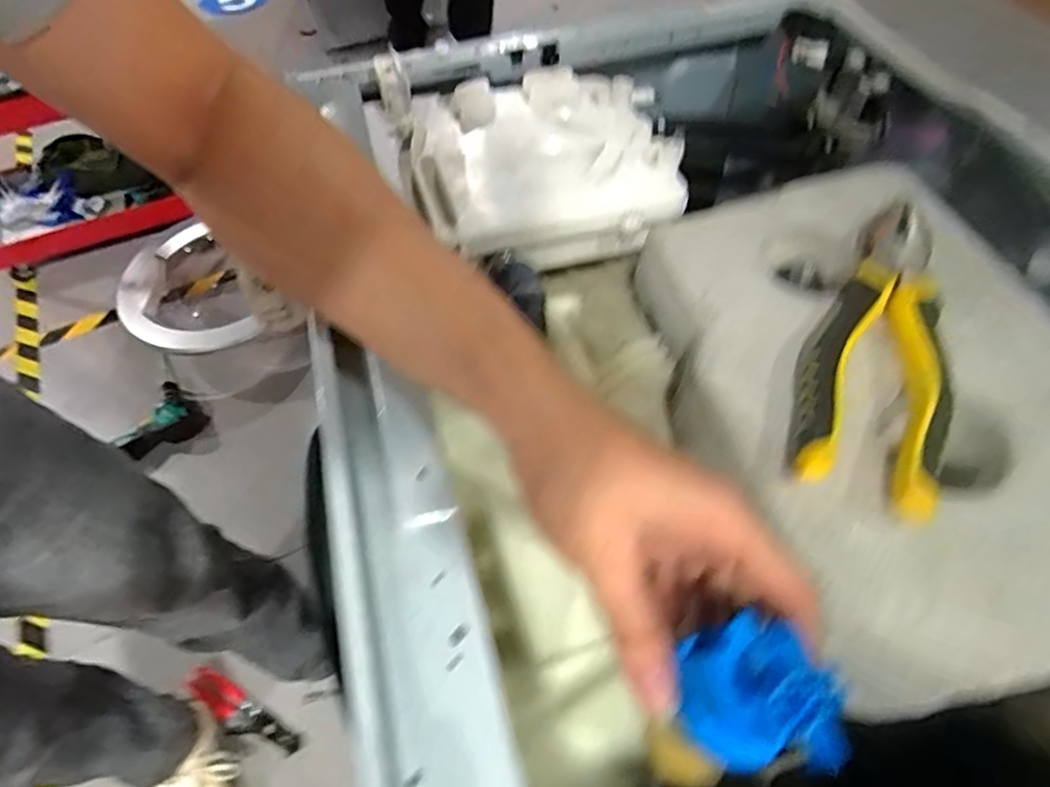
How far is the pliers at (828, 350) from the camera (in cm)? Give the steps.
Edge pixels: (896, 202), (924, 521)
True size across the line of sight ≈ 15.3 cm
Size in the image = √((924 - 896)² + (521 - 202)²) = 320 px
Focal length ≈ 580 px
Distance = focal length · true size / size in the image = 580 · 15.3 / 320 = 27.7 cm
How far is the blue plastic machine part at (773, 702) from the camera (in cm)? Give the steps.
Edge pixels: (679, 696), (845, 696)
True size across the line of sight ≈ 5.4 cm
Size in the image = 845 - 679 = 166 px
Distance = focal length · true size / size in the image = 580 · 5.4 / 166 = 18.9 cm
